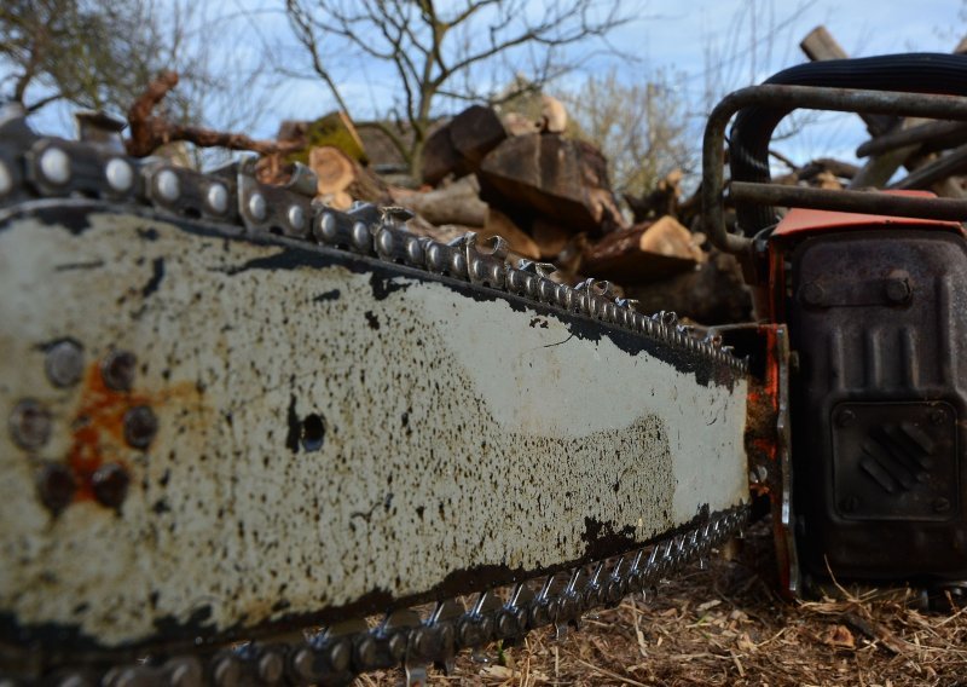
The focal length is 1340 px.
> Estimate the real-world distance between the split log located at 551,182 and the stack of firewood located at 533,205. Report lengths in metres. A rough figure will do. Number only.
0.12
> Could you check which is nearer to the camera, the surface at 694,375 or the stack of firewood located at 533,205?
surface at 694,375
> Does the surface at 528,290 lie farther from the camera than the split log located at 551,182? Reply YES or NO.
NO
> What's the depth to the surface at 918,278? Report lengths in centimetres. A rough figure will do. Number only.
174
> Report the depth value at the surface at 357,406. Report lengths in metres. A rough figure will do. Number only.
1.36
